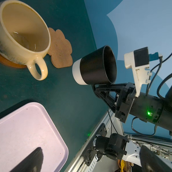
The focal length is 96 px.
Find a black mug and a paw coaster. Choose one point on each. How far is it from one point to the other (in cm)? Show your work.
Black mug: pixel (94, 67), depth ~ 23.1 cm
Paw coaster: pixel (60, 49), depth ~ 33.5 cm
Offset in the image plane ~ 14.5 cm
Depth offset = 33.5 - 23.1 = 10.4 cm
Distance = sqrt(offset in the image plane**2 + depth offset**2) = sqrt(14.5**2 + 10.4**2) = 17.8 cm
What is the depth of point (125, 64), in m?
0.214
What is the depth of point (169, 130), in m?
0.208
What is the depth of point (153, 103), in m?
0.209
